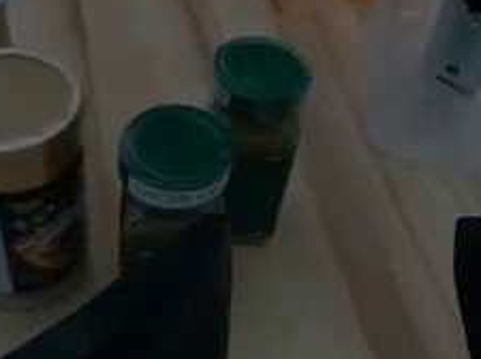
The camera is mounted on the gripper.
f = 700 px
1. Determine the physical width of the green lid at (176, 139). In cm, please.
I'd estimate 4 cm.
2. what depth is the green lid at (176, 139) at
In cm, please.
The green lid at (176, 139) sits about 27 cm away.
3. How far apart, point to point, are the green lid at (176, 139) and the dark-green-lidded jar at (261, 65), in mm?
roughly 62 mm
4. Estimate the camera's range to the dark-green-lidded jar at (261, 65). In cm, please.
Depth: 31 cm.
